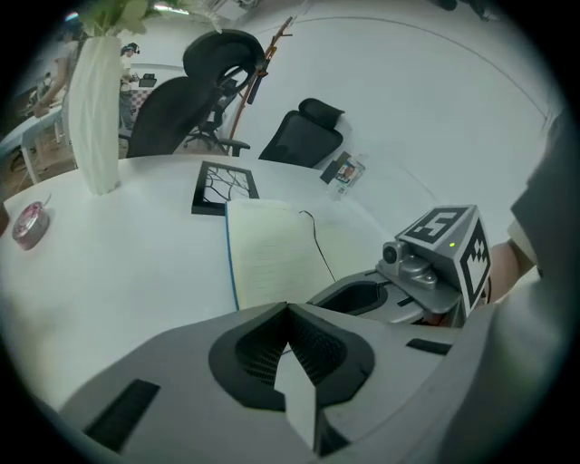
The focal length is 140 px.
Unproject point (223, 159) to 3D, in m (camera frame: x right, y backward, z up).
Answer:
(-0.167, -0.303, 0.184)

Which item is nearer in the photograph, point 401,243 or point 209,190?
point 401,243

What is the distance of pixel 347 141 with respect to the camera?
76.5 cm

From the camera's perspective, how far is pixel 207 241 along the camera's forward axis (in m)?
0.155

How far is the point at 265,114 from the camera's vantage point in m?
1.195

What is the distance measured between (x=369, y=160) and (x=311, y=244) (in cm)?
78.7

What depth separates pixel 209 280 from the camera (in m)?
0.129

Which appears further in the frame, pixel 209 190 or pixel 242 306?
pixel 209 190

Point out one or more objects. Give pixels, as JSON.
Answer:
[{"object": "white vase", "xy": [95, 119]}]

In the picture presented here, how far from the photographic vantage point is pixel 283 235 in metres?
0.230

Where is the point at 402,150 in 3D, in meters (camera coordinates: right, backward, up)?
(0.634, -0.560, 0.449)

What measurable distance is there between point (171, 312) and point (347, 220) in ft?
1.490

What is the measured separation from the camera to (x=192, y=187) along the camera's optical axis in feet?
0.649

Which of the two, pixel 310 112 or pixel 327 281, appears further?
pixel 310 112

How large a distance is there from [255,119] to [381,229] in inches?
68.10

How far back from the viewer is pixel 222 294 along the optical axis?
12.7cm

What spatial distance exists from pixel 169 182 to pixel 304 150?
0.861 meters

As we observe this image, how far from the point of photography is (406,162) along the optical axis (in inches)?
22.23
